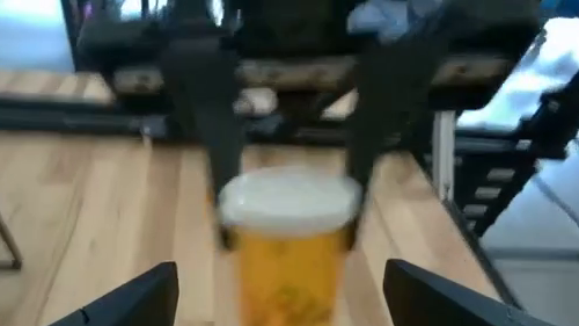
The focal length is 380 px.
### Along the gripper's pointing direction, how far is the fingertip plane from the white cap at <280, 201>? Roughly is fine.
1 centimeter.

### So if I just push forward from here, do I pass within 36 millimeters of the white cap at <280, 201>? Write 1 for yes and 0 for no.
1

